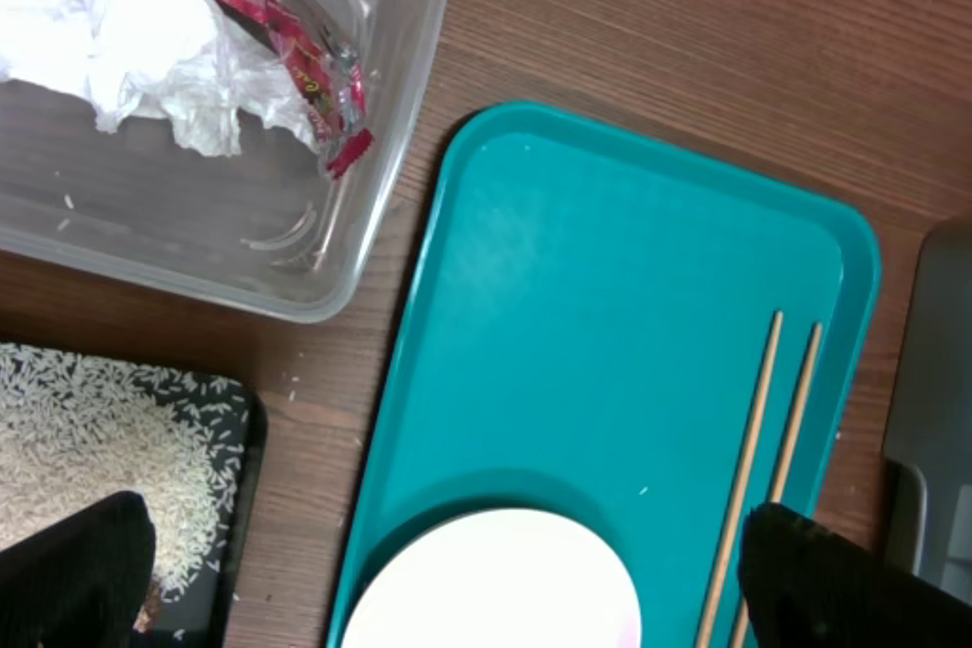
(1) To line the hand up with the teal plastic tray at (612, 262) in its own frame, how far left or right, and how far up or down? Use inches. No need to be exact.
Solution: right 4 inches; down 3 inches
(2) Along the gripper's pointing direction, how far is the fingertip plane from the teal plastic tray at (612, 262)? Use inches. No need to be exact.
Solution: about 11 inches
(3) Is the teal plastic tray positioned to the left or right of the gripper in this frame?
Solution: right
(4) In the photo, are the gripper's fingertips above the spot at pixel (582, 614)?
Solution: yes
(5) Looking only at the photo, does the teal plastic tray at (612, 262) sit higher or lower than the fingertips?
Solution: higher
